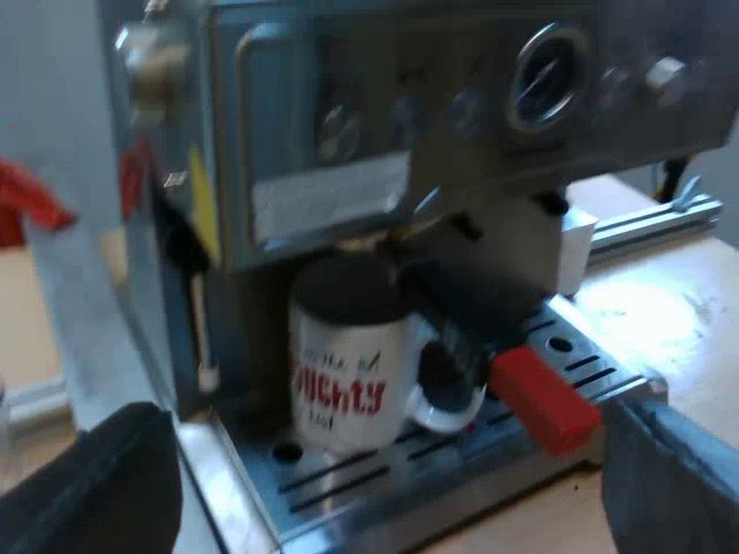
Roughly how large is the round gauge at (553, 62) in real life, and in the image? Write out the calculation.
Real size ≈ 4.4 cm
Edges: (537, 129), (562, 27)
Size in the image = sqrt((562 - 537)^2 + (129 - 27)^2) = 105 px
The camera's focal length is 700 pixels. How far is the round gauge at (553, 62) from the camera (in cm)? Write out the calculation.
Depth = focal length * real size / size in the image = 700 * 4.4 / 105 = 29.3 cm
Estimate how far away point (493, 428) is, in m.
0.45
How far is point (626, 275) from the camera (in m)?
0.71
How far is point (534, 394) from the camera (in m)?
0.27
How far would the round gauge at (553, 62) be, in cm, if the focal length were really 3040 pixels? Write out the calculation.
Depth = focal length * real size / size in the image = 3040 * 4.4 / 105 = 127.4 cm
